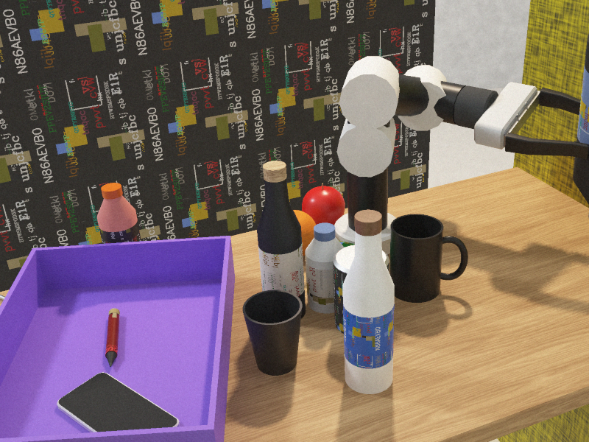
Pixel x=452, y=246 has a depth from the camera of 116 centimetres.
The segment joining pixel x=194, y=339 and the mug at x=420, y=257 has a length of 33 centimetres.
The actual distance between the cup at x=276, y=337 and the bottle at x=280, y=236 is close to 14 centimetres.
